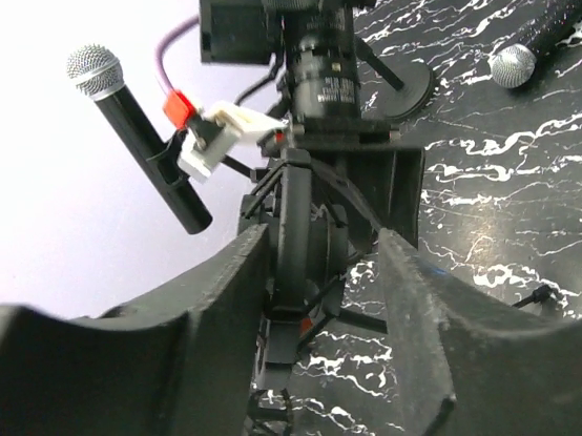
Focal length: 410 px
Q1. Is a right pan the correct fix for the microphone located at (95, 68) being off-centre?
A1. no

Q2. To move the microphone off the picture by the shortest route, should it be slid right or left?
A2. left

